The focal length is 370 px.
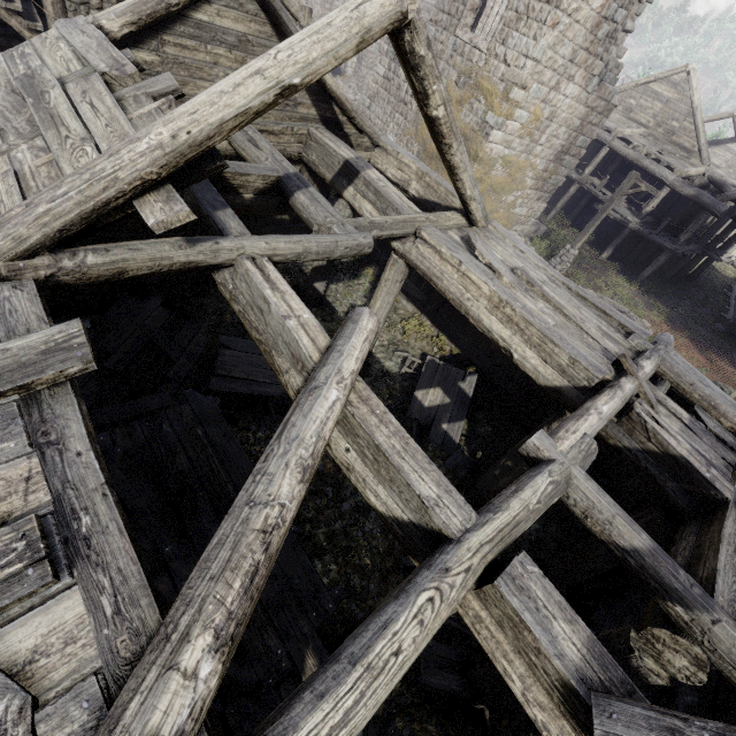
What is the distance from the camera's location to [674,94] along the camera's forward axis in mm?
20156

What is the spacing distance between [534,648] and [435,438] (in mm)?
6514

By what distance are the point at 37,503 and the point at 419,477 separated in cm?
290

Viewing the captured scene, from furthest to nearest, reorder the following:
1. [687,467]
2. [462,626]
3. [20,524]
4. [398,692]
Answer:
[462,626]
[398,692]
[687,467]
[20,524]

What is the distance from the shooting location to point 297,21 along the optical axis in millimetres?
12766

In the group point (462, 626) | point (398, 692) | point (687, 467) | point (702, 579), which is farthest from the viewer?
point (462, 626)

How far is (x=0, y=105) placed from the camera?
4.75 meters

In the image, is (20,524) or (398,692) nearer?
(20,524)

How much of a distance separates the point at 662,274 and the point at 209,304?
80.5 ft

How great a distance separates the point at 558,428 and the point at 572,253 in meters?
15.7

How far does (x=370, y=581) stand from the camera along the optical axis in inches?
289

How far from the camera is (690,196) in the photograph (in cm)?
1836

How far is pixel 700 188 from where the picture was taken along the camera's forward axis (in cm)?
1998

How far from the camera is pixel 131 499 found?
5.17m

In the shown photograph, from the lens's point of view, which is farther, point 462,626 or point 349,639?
point 462,626

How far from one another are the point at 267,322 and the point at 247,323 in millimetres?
431

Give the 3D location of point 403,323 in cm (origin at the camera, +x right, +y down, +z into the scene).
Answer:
(110, -139, 1152)

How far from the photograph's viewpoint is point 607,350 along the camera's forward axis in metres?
6.65

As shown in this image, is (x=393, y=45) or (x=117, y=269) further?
(x=393, y=45)

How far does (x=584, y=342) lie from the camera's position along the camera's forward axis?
661 cm

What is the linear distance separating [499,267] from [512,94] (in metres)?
9.26

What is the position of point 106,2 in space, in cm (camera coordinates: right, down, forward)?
(-728, -1016, 1024)

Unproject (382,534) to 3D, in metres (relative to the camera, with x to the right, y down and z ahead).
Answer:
(0.31, 3.57, 7.91)
